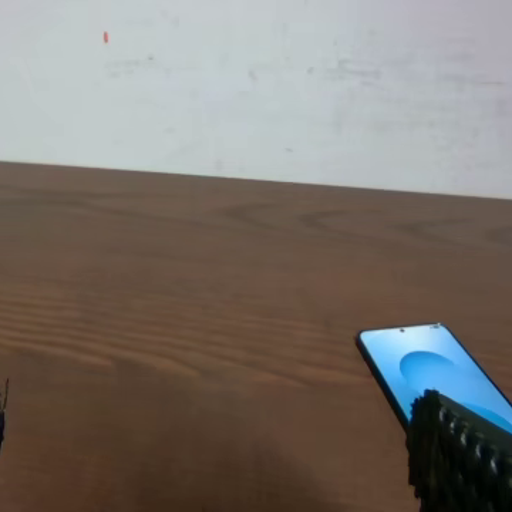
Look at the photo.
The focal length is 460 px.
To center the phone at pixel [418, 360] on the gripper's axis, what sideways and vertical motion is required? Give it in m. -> right 0.154 and down 0.141
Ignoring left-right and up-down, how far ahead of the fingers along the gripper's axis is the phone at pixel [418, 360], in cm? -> 19.4
